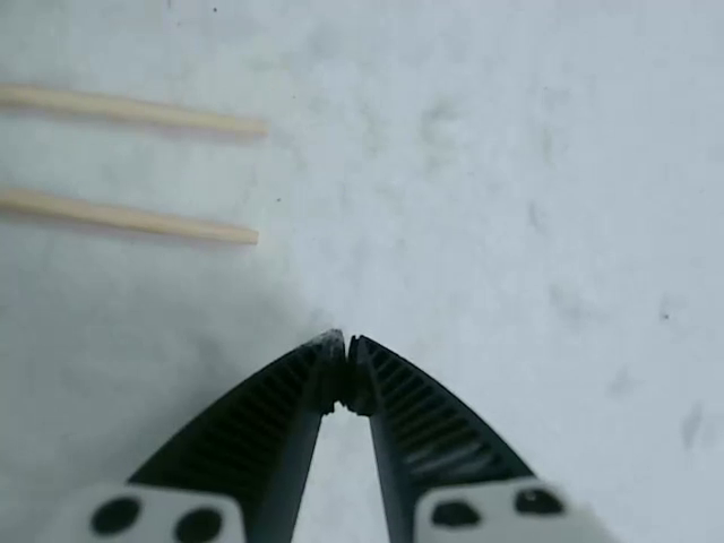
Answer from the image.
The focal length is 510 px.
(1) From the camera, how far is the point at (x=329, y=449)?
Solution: 14.2 cm
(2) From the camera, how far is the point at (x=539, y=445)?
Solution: 16.5 cm
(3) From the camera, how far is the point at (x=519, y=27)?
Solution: 18.3 cm
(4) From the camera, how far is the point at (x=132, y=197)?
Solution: 13.3 cm
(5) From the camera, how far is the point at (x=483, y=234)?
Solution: 16.8 cm
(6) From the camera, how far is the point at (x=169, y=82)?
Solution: 14.0 cm
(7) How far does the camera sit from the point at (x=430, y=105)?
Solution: 16.7 cm
